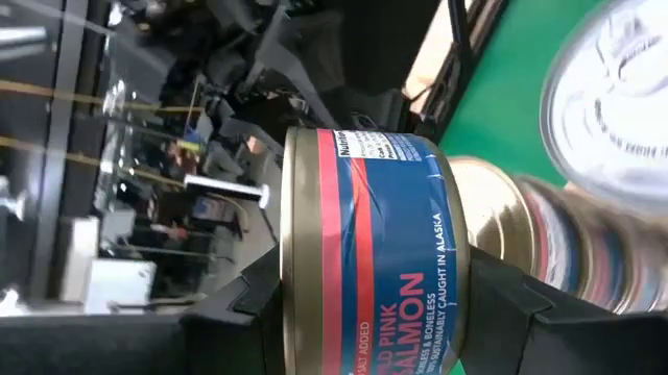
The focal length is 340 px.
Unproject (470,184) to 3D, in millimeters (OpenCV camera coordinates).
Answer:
(60, -3, 151)

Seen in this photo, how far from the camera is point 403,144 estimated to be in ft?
0.308

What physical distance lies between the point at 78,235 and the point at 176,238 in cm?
112.6

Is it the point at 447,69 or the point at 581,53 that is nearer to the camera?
the point at 581,53

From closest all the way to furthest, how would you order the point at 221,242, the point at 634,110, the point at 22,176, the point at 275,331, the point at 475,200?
1. the point at 275,331
2. the point at 634,110
3. the point at 475,200
4. the point at 22,176
5. the point at 221,242

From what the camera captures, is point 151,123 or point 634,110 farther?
point 151,123

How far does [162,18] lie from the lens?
181mm

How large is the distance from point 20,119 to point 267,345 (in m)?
5.087

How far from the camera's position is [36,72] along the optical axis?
3.626 meters

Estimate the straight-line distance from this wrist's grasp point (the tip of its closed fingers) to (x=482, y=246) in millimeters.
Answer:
56

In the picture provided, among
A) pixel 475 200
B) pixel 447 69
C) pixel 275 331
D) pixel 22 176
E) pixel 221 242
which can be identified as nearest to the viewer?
pixel 275 331

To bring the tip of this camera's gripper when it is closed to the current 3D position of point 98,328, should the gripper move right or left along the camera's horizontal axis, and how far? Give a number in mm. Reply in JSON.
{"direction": "left", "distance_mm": 35}

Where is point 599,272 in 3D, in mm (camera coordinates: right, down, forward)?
(115, 36, 147)

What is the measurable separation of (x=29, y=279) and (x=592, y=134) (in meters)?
5.567

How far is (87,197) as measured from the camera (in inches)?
163.15

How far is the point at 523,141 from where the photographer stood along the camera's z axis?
511 millimetres

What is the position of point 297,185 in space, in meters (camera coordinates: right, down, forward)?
(-0.009, -0.001, 0.080)

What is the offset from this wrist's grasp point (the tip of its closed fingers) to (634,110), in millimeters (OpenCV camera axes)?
(93, -47, 6)

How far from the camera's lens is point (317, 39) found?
211 millimetres

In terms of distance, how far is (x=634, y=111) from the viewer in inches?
4.56

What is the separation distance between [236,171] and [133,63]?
487.1 centimetres

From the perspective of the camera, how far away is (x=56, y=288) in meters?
4.142

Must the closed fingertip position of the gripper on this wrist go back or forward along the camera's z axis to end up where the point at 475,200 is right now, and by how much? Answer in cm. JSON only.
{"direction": "forward", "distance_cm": 3.6}

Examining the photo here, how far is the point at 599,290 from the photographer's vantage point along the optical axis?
5.81 inches

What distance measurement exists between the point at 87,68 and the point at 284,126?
4740mm

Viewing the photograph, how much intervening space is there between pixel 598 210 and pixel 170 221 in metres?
4.881
